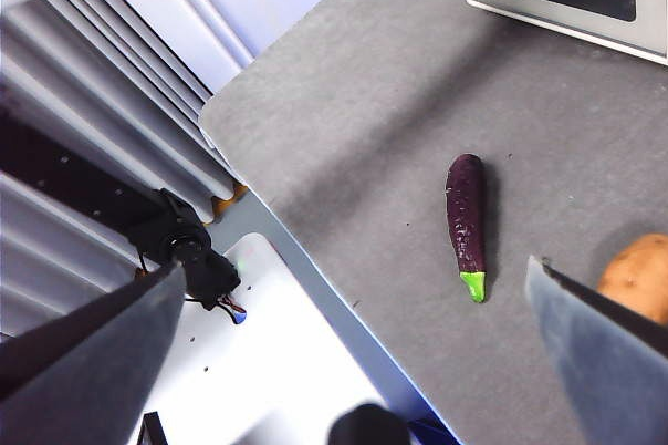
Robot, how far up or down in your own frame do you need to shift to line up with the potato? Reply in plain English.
Estimate: 14.2 cm down.

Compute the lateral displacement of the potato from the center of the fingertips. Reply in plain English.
Close to 22.7 cm to the right.

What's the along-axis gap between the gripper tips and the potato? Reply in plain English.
22.0 cm along the approach axis.

